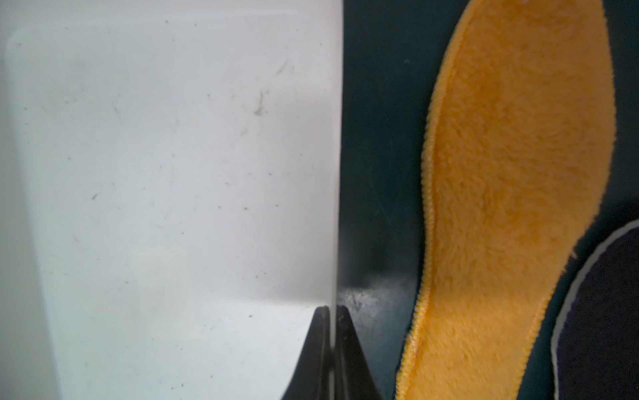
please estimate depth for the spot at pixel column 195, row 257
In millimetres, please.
116 mm
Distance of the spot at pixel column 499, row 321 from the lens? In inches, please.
4.5 in
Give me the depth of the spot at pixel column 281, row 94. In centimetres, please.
10.1 cm
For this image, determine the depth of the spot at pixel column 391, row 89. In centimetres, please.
10.4 cm
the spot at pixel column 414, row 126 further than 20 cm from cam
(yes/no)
no
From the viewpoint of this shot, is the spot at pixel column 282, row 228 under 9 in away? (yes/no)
yes
